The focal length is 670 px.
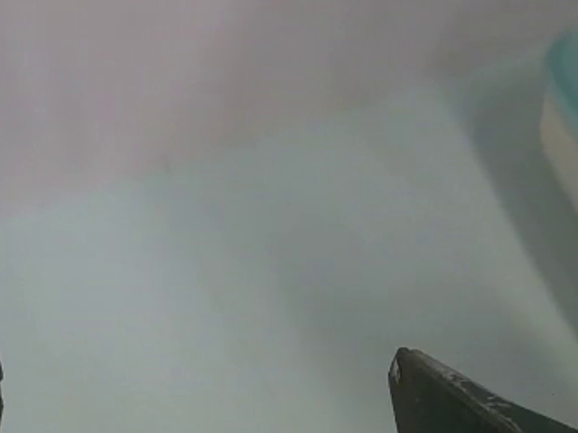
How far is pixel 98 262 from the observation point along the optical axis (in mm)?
613

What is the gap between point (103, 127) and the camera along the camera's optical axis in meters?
0.588

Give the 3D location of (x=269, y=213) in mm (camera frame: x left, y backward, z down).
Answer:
(19, -659, -2)

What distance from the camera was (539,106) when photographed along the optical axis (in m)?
0.766

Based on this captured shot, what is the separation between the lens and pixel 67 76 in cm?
53.6

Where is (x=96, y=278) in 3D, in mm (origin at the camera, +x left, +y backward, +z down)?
(178, -603, 57)

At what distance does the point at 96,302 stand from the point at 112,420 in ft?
0.388

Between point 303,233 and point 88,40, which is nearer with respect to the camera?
point 88,40

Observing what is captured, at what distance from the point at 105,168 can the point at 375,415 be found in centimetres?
33.0

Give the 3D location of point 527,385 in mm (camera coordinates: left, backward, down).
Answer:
(-191, -545, 136)

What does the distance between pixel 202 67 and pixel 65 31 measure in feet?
0.416

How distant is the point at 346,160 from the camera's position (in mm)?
708

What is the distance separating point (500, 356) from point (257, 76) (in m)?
0.325

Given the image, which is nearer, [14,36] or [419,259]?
[14,36]

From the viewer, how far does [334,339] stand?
569mm

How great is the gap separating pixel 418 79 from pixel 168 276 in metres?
0.336

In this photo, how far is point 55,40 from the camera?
0.510 m

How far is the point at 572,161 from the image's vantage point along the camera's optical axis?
0.617 meters

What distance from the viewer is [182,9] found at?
1.787 feet

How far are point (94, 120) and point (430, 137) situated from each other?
13.79 inches

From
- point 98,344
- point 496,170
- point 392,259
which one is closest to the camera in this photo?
point 98,344

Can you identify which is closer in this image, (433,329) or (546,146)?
(433,329)

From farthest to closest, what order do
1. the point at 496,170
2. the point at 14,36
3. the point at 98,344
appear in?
the point at 496,170 → the point at 98,344 → the point at 14,36
